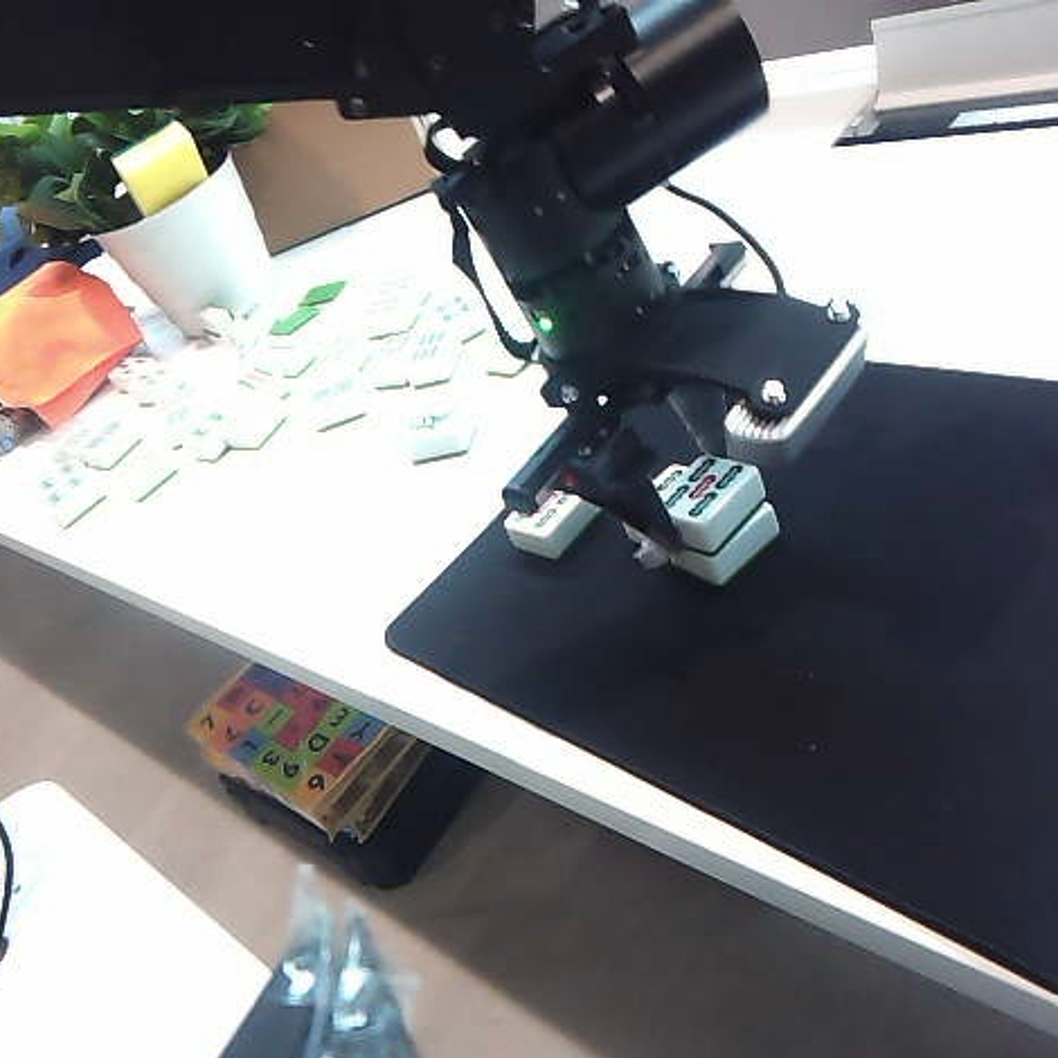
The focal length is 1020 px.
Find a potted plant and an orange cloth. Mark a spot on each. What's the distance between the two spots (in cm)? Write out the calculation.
Potted plant: at (199, 257), depth: about 95.7 cm
Orange cloth: at (48, 338), depth: about 98.8 cm
Offset in the image plane: about 16.7 cm
Depth offset = 98.8 - 95.7 = 3.1 cm
Total distance = sqrt(offset in the image plane^2 + depth offset^2) = sqrt(16.7^2 + 3.1^2) = 17.0 cm
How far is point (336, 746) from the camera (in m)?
1.327
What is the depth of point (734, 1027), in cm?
106.5
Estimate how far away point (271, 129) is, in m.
1.043
